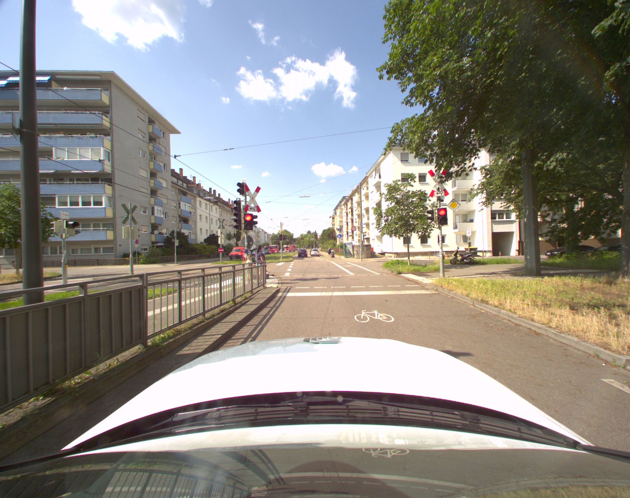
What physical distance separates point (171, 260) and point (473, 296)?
36485 mm

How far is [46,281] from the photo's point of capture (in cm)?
214

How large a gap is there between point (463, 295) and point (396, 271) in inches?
254

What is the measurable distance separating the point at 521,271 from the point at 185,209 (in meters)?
52.0

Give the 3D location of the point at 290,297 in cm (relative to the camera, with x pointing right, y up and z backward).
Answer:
(-90, -154, -739)

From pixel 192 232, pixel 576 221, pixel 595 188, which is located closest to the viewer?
pixel 576 221

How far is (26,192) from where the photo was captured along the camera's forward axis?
6.63ft

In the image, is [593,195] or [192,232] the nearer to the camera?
[593,195]

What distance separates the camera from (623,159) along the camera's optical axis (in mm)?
6135

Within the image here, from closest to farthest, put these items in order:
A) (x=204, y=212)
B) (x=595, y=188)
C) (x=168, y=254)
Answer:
(x=595, y=188) < (x=168, y=254) < (x=204, y=212)

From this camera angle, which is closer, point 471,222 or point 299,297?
point 299,297

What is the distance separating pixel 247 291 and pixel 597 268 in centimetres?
1461

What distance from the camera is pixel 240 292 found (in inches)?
255

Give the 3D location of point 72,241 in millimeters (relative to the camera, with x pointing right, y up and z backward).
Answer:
(-30149, 691, -28786)

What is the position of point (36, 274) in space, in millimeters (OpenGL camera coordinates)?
(-2508, -234, -2088)

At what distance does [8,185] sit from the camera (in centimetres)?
2856

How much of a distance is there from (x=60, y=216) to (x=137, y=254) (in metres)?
22.2

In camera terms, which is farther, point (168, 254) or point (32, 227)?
point (168, 254)

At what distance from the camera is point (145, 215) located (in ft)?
113

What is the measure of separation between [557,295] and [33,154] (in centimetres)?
934

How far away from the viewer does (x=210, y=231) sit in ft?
198

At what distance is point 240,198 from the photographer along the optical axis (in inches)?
426

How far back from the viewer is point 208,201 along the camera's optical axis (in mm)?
58826
